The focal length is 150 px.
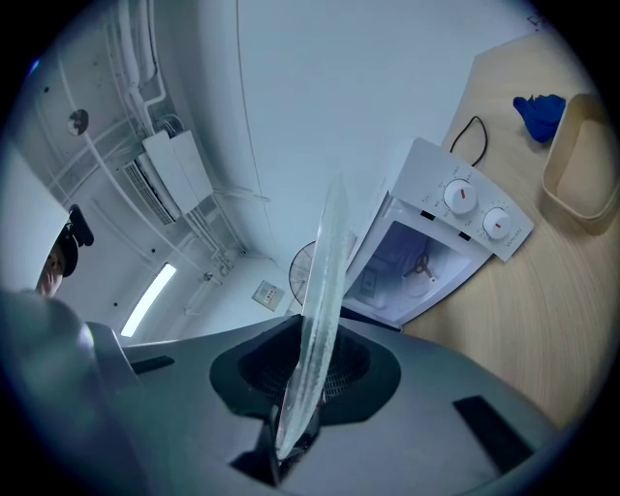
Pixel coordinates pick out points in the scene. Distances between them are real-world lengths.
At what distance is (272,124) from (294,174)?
18.61 inches

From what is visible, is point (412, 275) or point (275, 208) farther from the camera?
point (275, 208)

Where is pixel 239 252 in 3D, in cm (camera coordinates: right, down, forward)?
(-161.0, 20.3, 325.5)

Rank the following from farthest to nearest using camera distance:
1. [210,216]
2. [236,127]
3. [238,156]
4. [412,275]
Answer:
[210,216] > [238,156] > [236,127] > [412,275]

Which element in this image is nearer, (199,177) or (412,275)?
(412,275)

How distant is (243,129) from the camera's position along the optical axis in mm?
1088

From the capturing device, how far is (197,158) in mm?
1336

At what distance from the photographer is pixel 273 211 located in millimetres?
1837

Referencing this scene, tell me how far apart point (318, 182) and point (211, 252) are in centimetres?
245.8

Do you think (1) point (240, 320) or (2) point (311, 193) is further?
(1) point (240, 320)

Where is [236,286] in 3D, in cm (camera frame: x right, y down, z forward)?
(-153.0, 91.6, 289.3)

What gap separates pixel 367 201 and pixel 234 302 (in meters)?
2.994

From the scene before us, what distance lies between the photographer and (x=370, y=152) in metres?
0.845

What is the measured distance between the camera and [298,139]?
98.4 cm

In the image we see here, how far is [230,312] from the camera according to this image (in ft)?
8.505

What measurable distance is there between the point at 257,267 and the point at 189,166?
7.692 ft

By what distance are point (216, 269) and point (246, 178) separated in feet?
6.993

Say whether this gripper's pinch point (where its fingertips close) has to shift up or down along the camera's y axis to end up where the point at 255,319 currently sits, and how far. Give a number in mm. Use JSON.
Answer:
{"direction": "down", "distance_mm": 1420}

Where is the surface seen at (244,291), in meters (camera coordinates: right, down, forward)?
(-1.333, 0.997, 2.848)

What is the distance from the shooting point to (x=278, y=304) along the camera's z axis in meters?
2.742

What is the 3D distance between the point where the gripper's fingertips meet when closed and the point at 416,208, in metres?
0.219

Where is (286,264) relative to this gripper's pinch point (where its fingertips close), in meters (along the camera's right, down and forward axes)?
(-0.441, 0.384, 2.856)

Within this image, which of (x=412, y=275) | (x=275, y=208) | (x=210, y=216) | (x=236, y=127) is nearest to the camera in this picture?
(x=412, y=275)

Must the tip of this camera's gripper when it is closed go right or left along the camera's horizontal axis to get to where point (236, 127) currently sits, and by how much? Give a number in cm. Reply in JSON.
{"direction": "left", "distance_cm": 67.4}

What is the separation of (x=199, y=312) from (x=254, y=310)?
4.160 feet

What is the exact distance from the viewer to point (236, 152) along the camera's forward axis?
1.350 m

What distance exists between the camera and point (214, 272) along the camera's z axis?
274.1 centimetres
